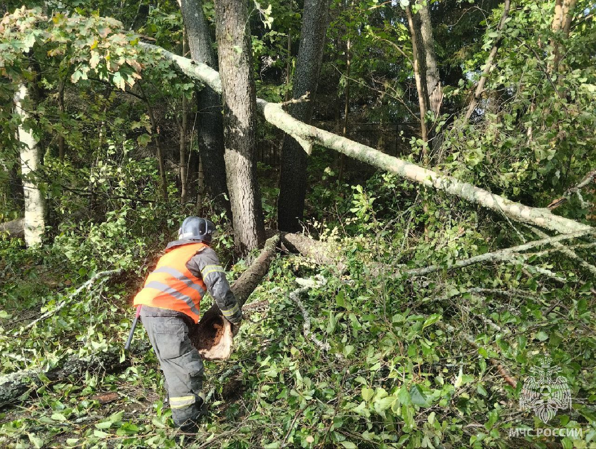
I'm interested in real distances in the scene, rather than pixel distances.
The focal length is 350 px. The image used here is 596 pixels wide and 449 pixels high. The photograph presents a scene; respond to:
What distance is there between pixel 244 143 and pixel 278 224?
1.81 meters

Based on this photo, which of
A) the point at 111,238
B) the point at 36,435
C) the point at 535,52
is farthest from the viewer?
the point at 111,238

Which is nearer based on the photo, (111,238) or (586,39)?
(586,39)

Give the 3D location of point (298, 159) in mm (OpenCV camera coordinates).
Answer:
(11, -1096, 5953)

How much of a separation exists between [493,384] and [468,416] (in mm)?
371

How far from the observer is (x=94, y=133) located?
7.00 m

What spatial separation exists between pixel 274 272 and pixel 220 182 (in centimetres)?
200

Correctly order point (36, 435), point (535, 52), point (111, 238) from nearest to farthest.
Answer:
point (36, 435) → point (535, 52) → point (111, 238)

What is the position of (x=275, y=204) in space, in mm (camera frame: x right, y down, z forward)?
(-454, -404, 7223)

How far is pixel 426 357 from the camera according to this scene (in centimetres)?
225

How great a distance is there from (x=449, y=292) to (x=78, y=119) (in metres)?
6.82

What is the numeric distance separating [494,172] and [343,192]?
490 cm

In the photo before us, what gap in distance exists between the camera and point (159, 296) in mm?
2818

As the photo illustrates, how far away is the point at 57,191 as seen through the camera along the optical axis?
14.7 ft

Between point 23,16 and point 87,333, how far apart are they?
3.49m

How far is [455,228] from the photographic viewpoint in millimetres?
3812

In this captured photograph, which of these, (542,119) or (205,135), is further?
(205,135)

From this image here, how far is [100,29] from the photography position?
3.98 m

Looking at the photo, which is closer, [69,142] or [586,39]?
[586,39]

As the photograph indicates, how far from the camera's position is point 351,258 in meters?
3.88

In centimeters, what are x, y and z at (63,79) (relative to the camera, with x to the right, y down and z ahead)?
(-342, -211, 516)

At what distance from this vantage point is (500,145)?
12.0 ft

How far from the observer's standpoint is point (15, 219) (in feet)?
24.2
